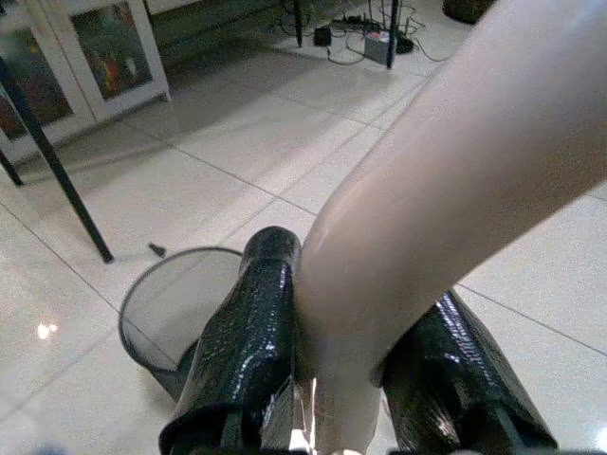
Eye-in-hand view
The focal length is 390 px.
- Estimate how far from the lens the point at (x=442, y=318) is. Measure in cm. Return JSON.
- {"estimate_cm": 6.0}
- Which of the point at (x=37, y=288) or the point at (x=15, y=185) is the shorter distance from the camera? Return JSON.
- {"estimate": "point at (x=37, y=288)"}
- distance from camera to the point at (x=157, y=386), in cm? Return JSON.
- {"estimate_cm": 73.0}
